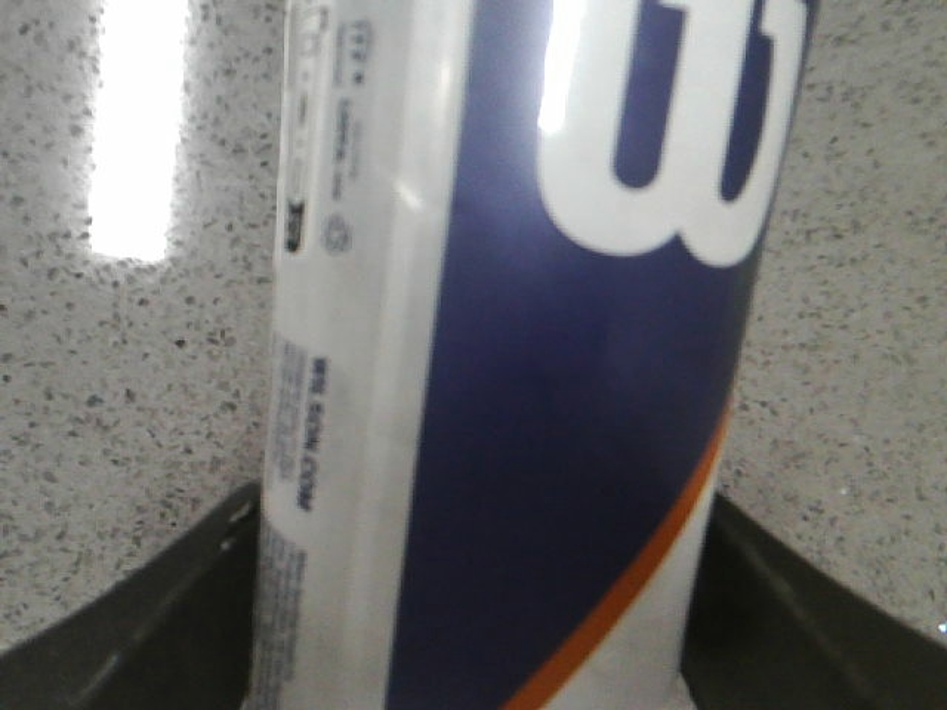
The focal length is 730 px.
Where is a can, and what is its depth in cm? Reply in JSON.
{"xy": [527, 188], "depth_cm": 7.2}
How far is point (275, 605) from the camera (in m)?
0.078
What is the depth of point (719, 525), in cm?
9.2
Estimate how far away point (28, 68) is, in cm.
15.4
